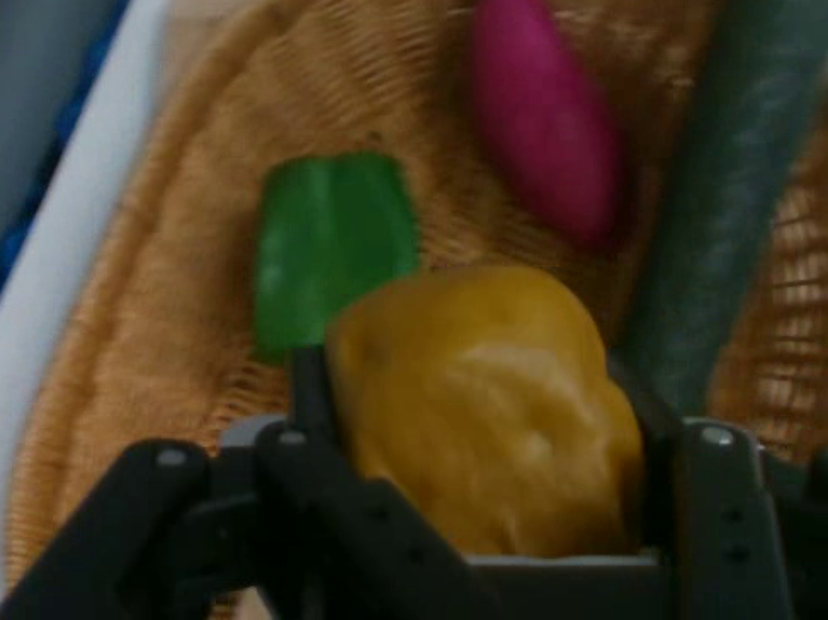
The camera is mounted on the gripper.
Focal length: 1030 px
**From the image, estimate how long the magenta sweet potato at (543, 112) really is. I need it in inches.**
3.9 inches

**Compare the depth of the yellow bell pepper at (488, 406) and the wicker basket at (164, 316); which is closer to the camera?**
the yellow bell pepper

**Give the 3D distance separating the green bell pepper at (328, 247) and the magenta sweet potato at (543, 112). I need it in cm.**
9.6 centimetres

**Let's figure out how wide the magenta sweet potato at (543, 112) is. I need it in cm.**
4.7 centimetres

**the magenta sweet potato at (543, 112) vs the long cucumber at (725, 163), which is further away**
the magenta sweet potato

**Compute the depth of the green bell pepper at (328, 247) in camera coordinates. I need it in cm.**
35.8 centimetres

